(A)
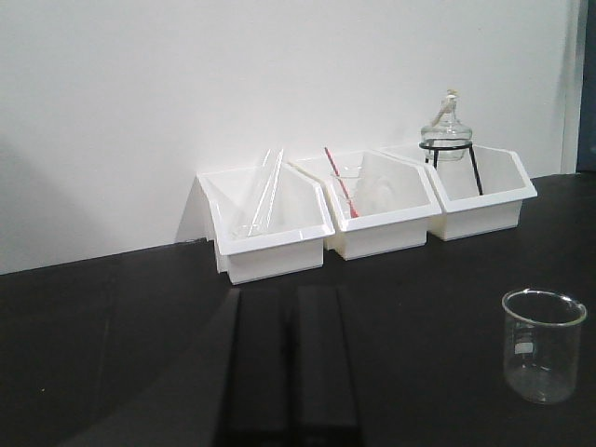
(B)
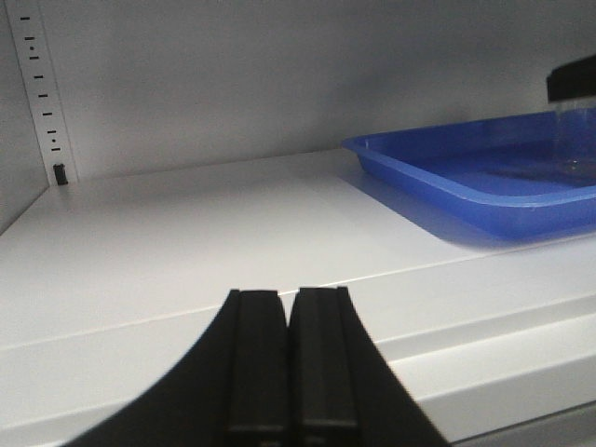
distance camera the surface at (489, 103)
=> 0.650 m.
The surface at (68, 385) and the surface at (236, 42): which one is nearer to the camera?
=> The surface at (68, 385).
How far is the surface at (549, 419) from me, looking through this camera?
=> 0.190 m.
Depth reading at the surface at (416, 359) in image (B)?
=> 0.192 m.
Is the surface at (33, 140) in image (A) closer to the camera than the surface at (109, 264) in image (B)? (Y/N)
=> N.
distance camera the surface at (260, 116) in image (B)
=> 0.575 m.
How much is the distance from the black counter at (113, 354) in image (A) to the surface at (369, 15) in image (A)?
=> 0.646 m.
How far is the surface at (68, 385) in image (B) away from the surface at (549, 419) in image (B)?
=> 0.197 m.
